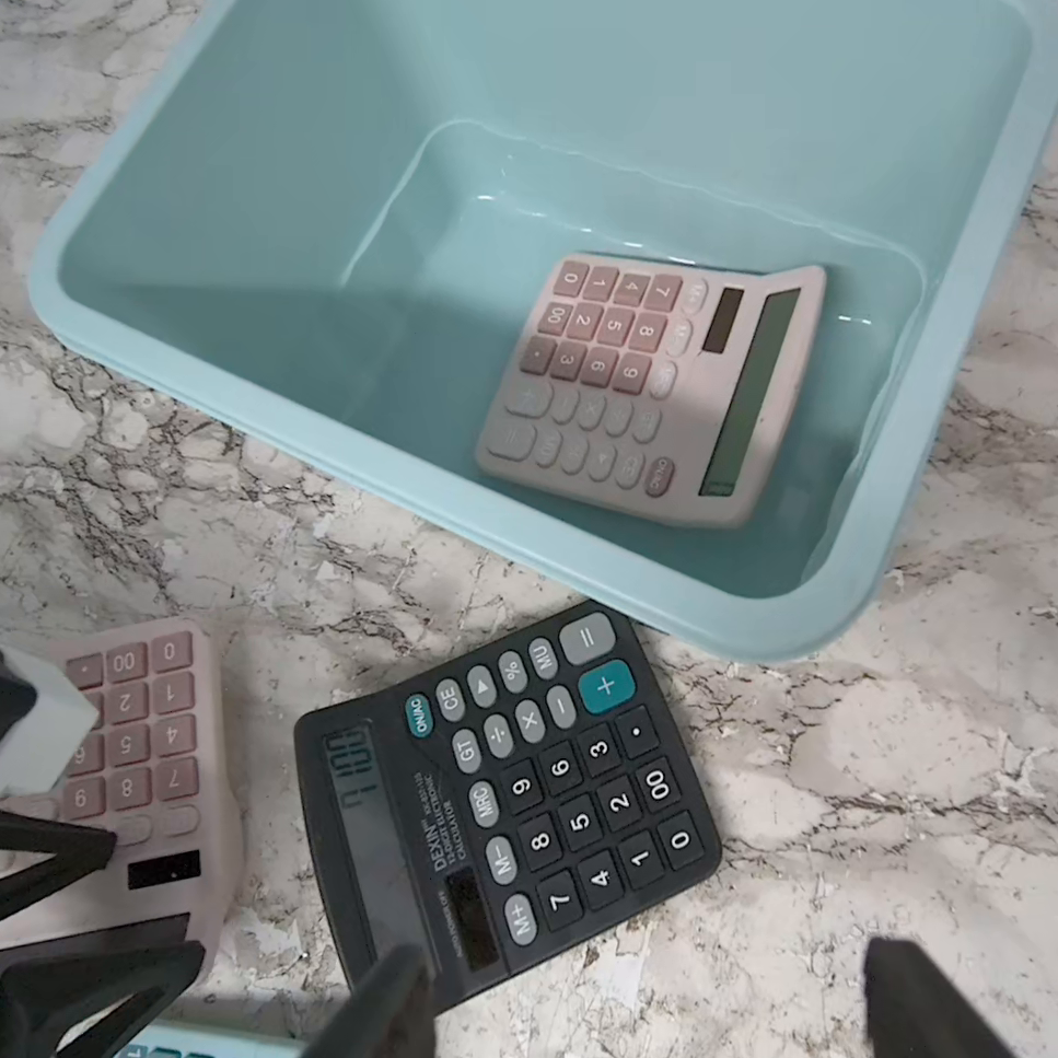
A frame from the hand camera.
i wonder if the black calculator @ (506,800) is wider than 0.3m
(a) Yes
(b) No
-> b
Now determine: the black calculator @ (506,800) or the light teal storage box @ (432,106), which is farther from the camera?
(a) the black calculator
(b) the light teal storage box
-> b
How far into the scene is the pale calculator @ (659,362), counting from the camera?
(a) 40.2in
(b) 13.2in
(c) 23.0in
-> b
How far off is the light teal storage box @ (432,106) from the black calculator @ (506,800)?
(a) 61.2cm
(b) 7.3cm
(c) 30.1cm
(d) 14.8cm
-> c
